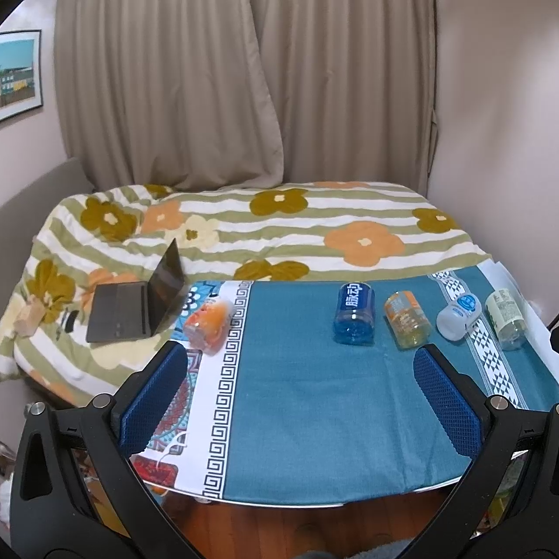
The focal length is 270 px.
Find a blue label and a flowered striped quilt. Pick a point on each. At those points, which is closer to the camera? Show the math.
Blue label: pixel (353, 294), depth ≈ 42.0 cm
Flowered striped quilt: pixel (309, 231), depth ≈ 101.4 cm
Comparison: 42.0 < 101.4
Closer: blue label
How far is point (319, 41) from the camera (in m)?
1.006
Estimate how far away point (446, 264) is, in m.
0.807
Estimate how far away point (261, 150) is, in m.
1.279
